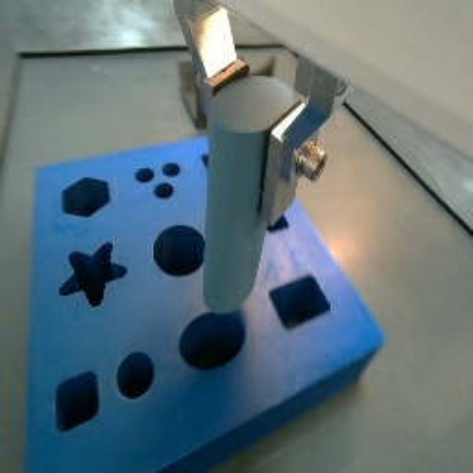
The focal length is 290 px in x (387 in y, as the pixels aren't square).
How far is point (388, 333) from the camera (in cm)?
27.3
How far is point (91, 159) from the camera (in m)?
0.29
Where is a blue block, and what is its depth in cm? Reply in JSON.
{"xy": [130, 370], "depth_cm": 18.9}
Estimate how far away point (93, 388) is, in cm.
18.3
